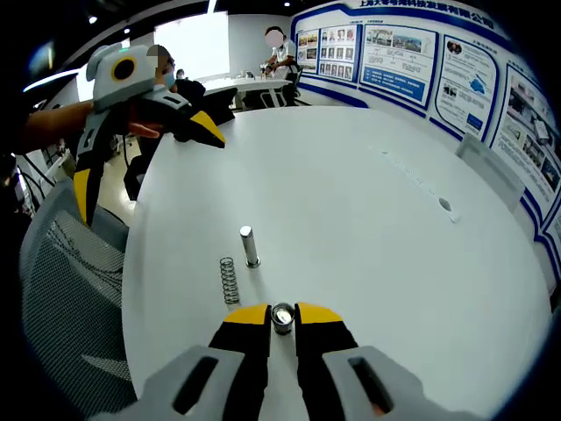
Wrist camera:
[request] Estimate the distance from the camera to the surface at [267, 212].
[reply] 10.3 in, roughly.
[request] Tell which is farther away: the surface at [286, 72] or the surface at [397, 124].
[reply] The surface at [286, 72].
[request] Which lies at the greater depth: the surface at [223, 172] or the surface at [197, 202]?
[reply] The surface at [223, 172] is further.
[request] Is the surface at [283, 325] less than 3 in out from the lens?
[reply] no
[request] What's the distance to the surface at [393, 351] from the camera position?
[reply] Depth: 5.1 in.
